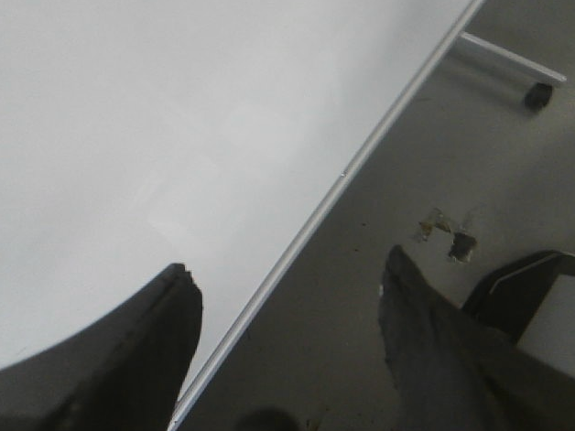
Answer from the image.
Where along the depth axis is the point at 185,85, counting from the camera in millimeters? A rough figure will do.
325 mm.
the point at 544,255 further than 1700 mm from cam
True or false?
False.
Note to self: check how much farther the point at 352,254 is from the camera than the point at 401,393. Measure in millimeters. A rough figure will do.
1002 mm.
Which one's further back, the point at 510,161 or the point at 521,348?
The point at 510,161.
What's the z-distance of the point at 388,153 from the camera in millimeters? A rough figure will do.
1160 mm.
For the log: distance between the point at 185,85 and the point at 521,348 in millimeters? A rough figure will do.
740 mm.
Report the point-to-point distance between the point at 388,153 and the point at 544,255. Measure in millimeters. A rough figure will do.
425 mm.
